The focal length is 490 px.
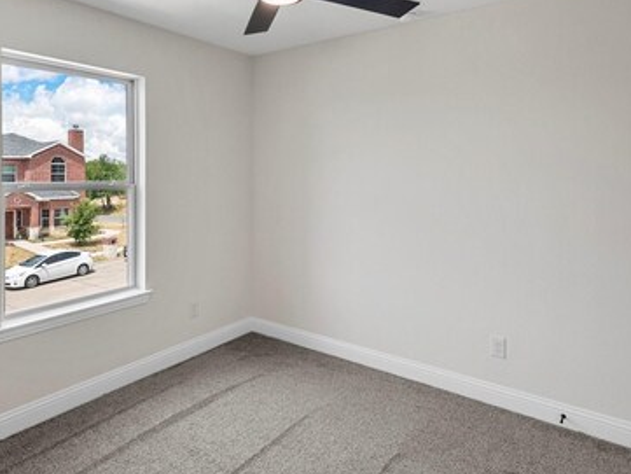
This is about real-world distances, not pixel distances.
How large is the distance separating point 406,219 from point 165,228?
181 centimetres

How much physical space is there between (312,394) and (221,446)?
813 mm

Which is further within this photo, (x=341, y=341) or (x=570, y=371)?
(x=341, y=341)

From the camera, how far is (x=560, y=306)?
3117 millimetres

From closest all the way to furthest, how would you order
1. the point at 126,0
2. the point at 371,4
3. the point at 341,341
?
the point at 371,4 < the point at 126,0 < the point at 341,341

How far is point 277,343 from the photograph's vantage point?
14.2ft

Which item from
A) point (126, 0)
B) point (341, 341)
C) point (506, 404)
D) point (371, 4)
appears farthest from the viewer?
point (341, 341)

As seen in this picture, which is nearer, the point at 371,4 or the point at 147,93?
the point at 371,4

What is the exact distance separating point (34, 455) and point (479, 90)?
3367 mm

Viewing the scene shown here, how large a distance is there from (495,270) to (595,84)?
4.09 ft

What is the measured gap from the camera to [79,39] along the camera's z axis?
290 cm

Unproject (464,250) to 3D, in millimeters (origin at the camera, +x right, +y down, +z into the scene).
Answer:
(977, 71, 3413)

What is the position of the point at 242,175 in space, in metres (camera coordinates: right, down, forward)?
(-0.67, -0.56, 4.33)

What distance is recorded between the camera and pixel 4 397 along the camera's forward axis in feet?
9.14

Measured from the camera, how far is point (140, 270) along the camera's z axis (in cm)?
359

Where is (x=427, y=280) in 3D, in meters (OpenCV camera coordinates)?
(0.77, 0.28, 3.60)

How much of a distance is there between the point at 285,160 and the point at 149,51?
144 centimetres

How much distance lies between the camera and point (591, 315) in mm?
3021

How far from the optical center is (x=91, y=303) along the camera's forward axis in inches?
127

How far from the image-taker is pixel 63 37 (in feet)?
9.24

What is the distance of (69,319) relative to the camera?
305 centimetres

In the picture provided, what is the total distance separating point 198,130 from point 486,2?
2281 millimetres

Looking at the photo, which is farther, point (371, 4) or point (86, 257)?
point (86, 257)
